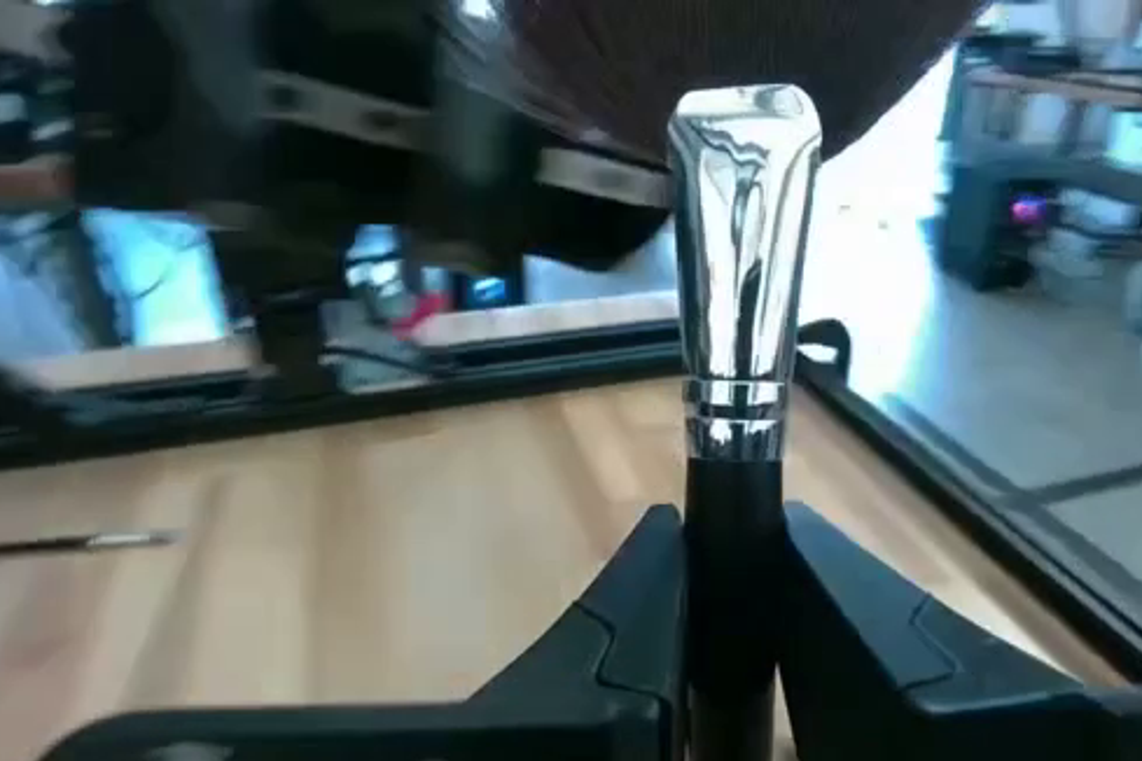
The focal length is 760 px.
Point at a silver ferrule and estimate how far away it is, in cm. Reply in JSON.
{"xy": [743, 129], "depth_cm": 8.0}
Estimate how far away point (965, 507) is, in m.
0.44
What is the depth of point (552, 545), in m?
0.43
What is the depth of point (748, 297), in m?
0.09
